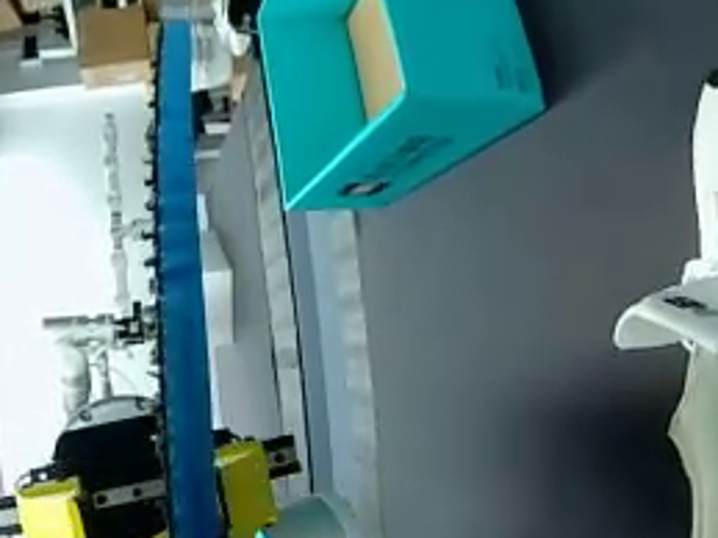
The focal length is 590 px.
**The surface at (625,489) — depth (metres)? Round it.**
0.40m

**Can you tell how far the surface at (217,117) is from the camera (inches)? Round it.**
134in

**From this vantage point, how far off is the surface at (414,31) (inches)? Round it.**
17in

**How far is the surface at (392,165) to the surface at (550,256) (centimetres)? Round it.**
19cm

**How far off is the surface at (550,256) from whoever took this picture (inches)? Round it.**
19in

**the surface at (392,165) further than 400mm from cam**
yes

